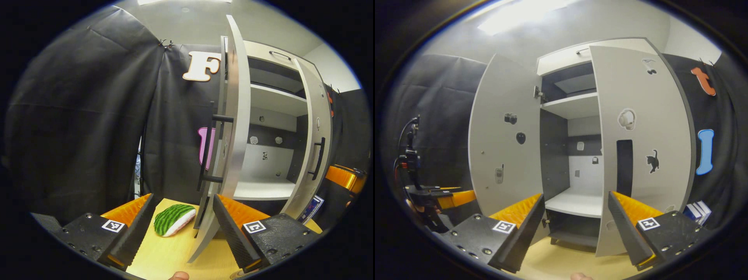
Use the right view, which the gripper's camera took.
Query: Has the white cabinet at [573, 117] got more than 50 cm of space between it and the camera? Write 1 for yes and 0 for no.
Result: 1
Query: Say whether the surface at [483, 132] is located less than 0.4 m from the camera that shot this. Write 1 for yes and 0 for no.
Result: 1
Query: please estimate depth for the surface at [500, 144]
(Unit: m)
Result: roughly 0.291 m
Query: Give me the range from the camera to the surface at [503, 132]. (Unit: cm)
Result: roughly 30.2 cm
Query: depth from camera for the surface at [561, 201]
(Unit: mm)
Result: roughly 456 mm
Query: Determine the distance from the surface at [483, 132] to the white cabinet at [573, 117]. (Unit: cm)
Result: roughly 49.1 cm
